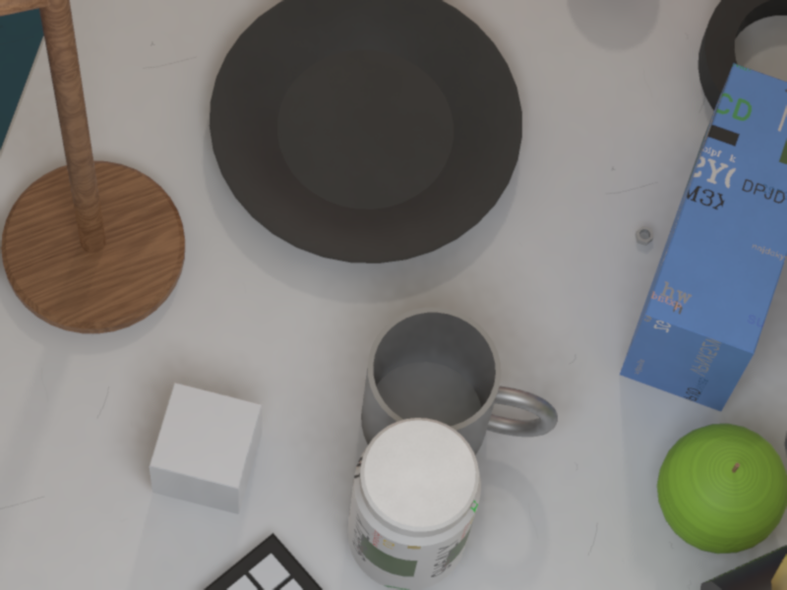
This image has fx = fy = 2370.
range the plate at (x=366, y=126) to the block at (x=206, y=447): 0.24 m
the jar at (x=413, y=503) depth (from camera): 1.22 m
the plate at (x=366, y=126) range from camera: 1.43 m
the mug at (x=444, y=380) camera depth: 1.37 m
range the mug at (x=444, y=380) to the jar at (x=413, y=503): 0.16 m
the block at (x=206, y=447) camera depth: 1.30 m
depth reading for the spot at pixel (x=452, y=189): 1.41 m
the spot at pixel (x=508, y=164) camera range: 1.41 m
